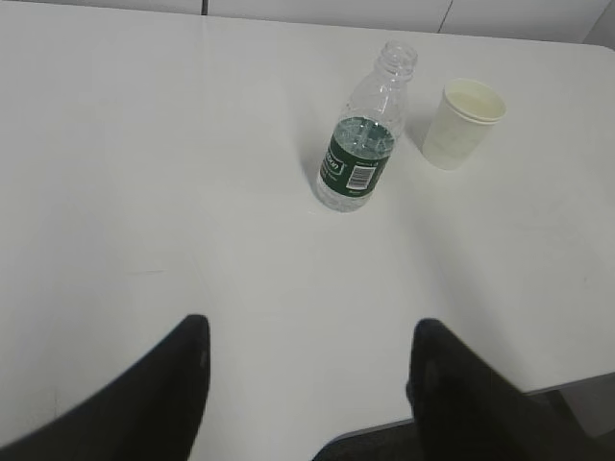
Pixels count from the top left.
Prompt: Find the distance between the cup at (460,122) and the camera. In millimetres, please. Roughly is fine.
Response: 512 mm.

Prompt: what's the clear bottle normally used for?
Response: it's normally used for holding something to drink.

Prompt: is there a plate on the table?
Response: no, there's no plate on the table.

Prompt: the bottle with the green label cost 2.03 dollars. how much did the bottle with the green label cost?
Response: it cost 2.03 dollars.

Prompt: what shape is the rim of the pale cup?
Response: the rim of the cup is round.

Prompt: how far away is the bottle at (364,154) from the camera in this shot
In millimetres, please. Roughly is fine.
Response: 426 mm.

